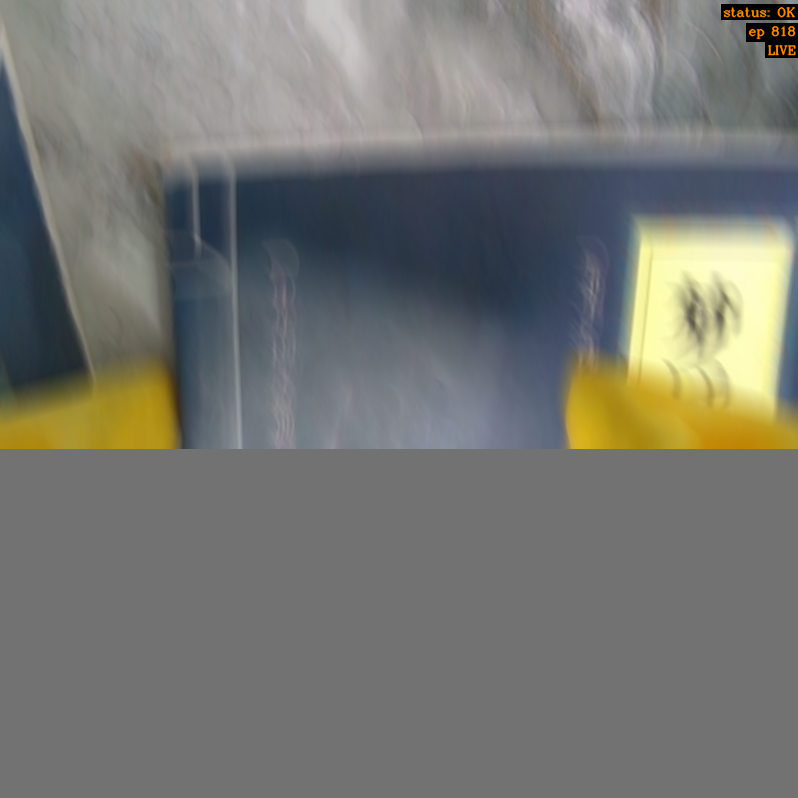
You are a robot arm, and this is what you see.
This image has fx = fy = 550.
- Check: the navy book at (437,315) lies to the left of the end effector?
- No.
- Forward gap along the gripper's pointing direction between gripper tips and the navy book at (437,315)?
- 0.7 cm.
